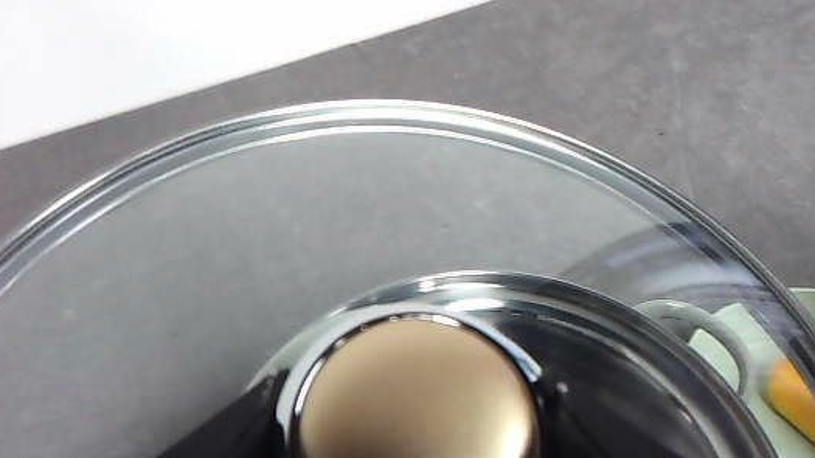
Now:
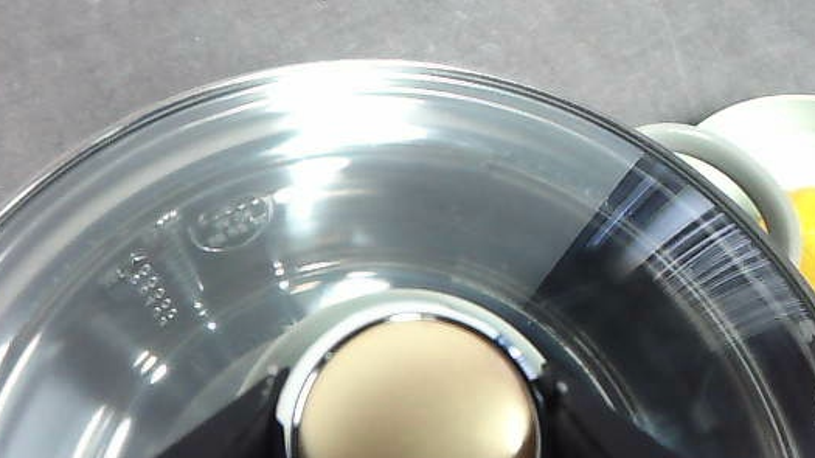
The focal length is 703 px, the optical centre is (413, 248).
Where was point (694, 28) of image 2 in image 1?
hidden
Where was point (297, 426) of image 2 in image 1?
moved
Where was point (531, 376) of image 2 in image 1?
on the gripper
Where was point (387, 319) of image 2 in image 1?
moved
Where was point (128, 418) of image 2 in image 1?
out of view
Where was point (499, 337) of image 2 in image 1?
moved
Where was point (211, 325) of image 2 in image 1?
hidden
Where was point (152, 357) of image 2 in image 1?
hidden
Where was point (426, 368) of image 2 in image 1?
moved
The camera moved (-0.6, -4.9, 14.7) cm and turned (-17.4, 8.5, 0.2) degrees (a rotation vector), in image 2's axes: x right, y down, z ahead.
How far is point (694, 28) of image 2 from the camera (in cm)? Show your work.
Match in image 1: hidden, so can't triangulate
Depth ≈ 43.2 cm
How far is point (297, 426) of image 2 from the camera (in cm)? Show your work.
Match in image 1: it moved, so can't triangulate
Depth ≈ 10.5 cm
